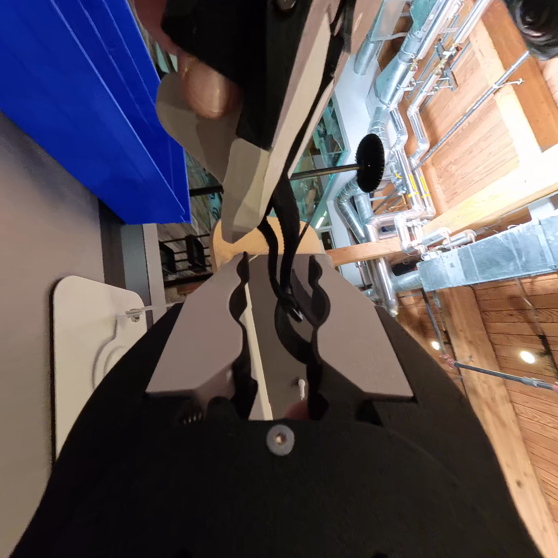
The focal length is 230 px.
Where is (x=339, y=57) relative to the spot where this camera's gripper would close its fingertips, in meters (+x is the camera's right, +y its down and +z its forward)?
(0.028, -0.089, -0.043)

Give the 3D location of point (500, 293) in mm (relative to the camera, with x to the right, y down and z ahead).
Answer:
(2398, 159, 2540)

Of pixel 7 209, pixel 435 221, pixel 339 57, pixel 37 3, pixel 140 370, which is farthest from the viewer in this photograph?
pixel 435 221

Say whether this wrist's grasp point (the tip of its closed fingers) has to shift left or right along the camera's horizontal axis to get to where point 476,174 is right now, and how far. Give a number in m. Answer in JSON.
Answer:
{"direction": "right", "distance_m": 2.162}

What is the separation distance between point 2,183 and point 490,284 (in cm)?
357.0

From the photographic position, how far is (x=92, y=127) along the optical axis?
22.8 centimetres

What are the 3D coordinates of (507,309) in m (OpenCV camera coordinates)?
(2.427, 0.319, 2.485)

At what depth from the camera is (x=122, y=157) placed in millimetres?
262

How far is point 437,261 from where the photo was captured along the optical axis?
2208 mm

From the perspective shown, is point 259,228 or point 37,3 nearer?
point 259,228

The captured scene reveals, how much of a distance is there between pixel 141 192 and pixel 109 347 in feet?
0.667

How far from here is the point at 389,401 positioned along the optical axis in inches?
2.42

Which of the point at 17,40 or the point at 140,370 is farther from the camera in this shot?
the point at 17,40

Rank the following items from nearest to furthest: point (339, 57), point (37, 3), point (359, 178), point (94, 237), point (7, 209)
point (339, 57), point (37, 3), point (7, 209), point (94, 237), point (359, 178)

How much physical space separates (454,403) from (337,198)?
408.8cm

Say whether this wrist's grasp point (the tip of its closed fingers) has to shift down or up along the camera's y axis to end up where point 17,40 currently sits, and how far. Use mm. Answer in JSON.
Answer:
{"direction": "up", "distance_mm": 153}

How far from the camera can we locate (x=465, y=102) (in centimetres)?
251.6

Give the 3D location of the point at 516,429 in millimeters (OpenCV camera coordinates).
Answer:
(2597, 1651, 2565)

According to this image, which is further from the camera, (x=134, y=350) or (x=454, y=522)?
(x=134, y=350)

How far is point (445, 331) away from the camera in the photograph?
338.4cm

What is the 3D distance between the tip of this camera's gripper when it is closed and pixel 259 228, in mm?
30

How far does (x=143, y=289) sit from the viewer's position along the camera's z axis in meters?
0.404

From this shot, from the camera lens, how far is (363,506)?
4.1 centimetres

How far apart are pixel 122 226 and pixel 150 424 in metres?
0.403

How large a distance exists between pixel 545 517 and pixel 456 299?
234.8cm

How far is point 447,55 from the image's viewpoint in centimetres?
219.5

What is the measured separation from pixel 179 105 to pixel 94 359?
0.277 m
